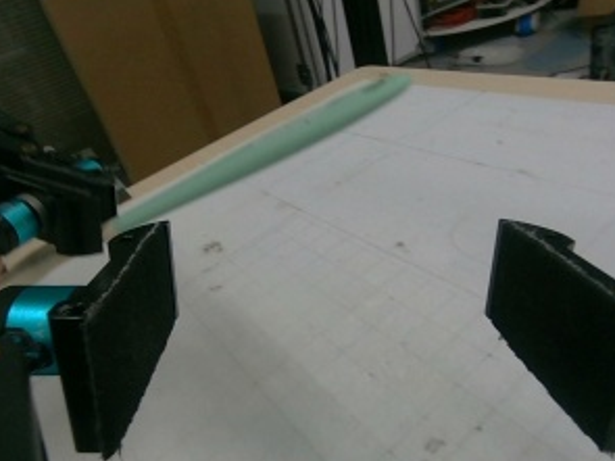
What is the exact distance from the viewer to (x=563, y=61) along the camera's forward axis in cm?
219.3

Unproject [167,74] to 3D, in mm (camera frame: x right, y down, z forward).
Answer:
(-552, -617, 1757)

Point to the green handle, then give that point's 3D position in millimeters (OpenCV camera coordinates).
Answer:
[261, 159], at (-52, -79, 506)

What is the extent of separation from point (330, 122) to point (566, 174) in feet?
0.909

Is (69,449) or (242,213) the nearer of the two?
(69,449)

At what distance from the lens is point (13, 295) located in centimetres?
7.5

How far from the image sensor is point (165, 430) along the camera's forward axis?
0.788 feet

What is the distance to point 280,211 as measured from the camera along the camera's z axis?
40.2 centimetres

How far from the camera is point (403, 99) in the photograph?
1.782ft

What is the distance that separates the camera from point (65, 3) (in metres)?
1.517

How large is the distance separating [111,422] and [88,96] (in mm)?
1872

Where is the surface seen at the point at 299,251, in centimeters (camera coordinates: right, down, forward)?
(-0.7, 1.6, 34.5)

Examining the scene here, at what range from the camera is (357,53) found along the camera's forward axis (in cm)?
145.3

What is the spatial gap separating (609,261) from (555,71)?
221.9cm

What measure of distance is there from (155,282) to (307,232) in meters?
0.275

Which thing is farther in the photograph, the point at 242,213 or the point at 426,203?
the point at 242,213

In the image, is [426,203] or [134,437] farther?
[426,203]

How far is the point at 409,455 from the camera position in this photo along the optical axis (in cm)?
19.9
